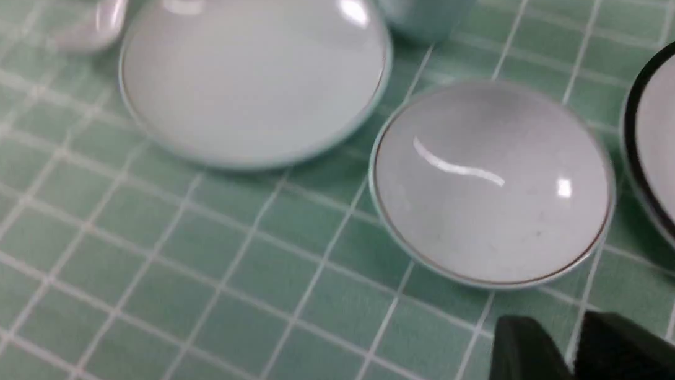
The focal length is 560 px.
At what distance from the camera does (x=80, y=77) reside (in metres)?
0.372

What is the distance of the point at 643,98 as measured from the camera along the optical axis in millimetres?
355

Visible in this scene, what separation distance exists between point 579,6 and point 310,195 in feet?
0.765

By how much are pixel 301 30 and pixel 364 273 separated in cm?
18.0

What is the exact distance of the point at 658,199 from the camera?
1.051 ft

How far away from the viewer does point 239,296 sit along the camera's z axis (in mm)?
317

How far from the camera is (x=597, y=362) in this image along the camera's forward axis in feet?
0.367

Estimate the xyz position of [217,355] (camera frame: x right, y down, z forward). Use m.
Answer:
(-0.066, 0.091, 0.306)

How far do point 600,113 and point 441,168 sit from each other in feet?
0.370

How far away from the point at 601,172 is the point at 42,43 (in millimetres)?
368

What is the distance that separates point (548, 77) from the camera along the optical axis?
37.0 cm

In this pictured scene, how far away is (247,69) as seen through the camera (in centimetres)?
37.3

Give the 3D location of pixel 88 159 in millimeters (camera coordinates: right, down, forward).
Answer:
(-153, -19, 349)

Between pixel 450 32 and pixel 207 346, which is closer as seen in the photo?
pixel 207 346

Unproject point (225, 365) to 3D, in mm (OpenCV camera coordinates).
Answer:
(-61, 95, 304)

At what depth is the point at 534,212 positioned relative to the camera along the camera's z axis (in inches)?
13.09

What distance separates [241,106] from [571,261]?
21.8 cm

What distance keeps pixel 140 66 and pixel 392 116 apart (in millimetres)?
165

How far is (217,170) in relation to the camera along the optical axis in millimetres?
345
